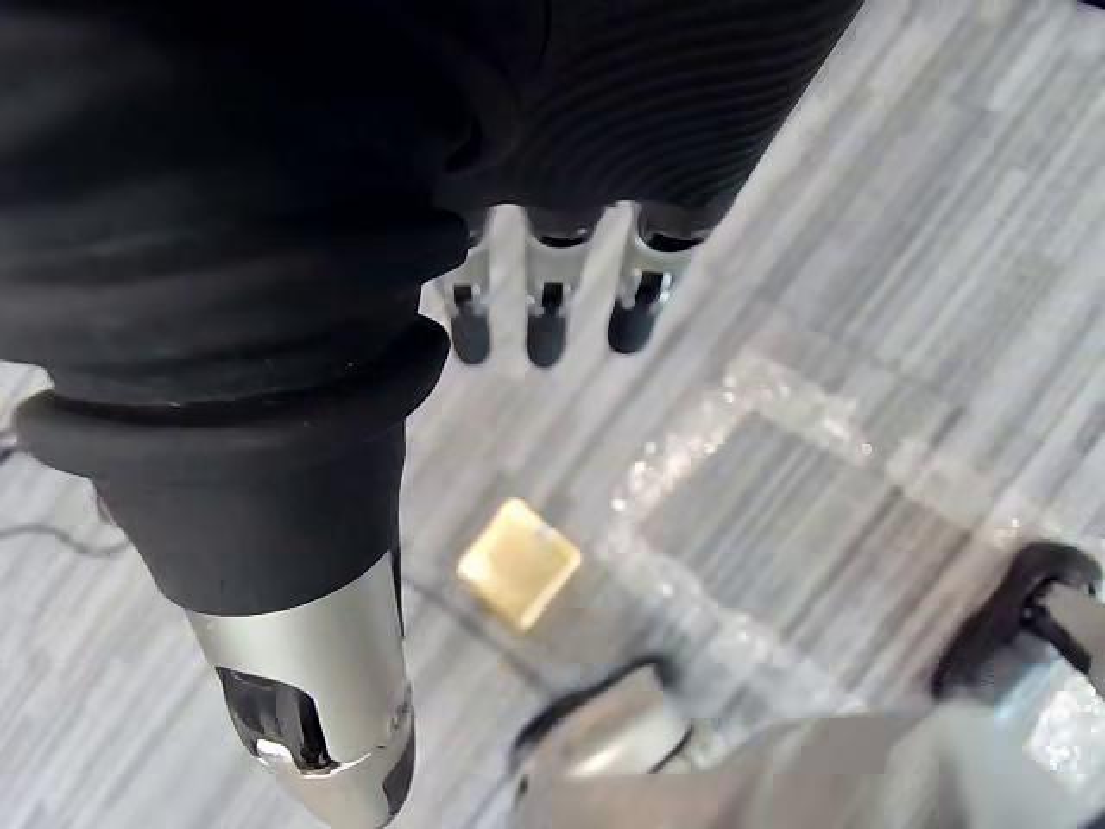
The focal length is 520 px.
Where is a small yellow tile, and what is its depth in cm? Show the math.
Location: (520, 562)
Edges: (486, 604), (548, 527)
Span in pixels = sqrt((548 - 486)^2 + (604 - 527)^2) = 99 px
Real span: about 11.0 cm
Depth = focal length * real span / span in pixels = 520 * 11.0 / 99 = 57.8 cm
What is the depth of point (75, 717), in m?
0.674
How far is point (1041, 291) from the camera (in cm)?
54.9
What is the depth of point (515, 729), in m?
0.541
